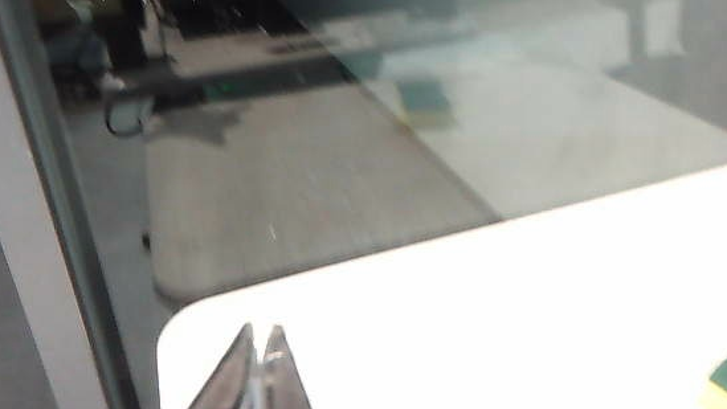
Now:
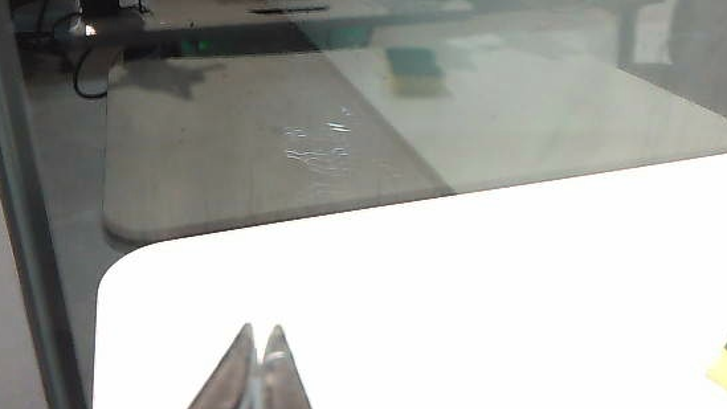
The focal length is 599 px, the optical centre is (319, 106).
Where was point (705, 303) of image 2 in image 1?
[694, 326]
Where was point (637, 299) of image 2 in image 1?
[632, 327]
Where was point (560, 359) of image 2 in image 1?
[563, 389]
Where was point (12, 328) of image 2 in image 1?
[85, 386]
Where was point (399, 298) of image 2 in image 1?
[419, 340]
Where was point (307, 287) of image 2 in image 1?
[338, 335]
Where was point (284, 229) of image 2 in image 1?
[313, 278]
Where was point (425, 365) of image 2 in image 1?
[444, 403]
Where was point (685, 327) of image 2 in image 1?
[675, 351]
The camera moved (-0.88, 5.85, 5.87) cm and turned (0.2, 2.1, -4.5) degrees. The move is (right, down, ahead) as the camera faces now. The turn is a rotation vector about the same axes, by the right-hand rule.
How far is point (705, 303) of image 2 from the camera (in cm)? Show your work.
In image 1: (694, 326)
Lens distortion: small
Without the rotation = (694, 326) rotated by (-0.2, -2.1, 4.5) degrees = (647, 351)
Disparity in x = 647 - 705 = -58 px
Pixels from centre = 647 - 319 = 328 px
Depth = (focal length × move right - pixels from centre × move ahead) / disparity = (599 × (-0.88) - 328 × 5.87) / (-58) = (-527.12 - 1925.36) / (-58) = -2452.48 / (-58) = 42.3 cm
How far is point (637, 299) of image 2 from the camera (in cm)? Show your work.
In image 1: (632, 327)
Lens distortion: small
Without the rotation = (632, 327) rotated by (-0.2, -2.1, 4.5) degrees = (587, 348)
Disparity in x = 587 - 637 = -50 px
Pixels from centre = 587 - 319 = 268 px
Depth = (focal length × move right - pixels from centre × move ahead) / disparity = (599 × (-0.88) - 268 × 5.87) / (-50) = (-527.12 - 1573.16) / (-50) = -2100.28 / (-50) = 42.0 cm
